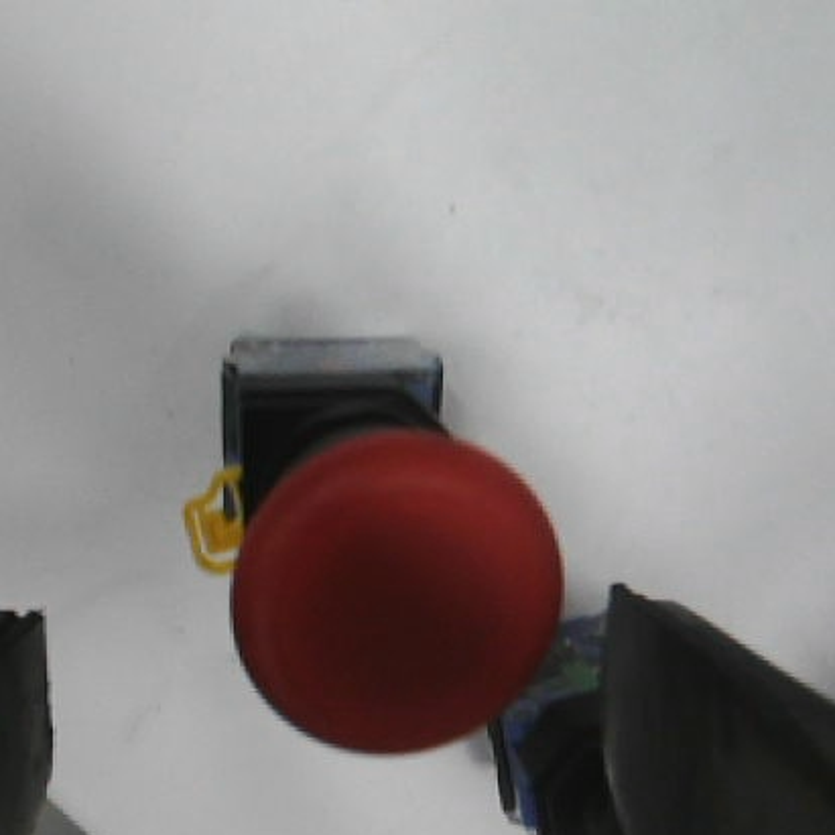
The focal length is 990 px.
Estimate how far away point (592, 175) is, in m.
0.177
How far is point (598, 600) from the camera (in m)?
0.203
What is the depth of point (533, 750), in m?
0.178
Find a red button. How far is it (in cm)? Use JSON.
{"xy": [397, 584], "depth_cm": 11.0}
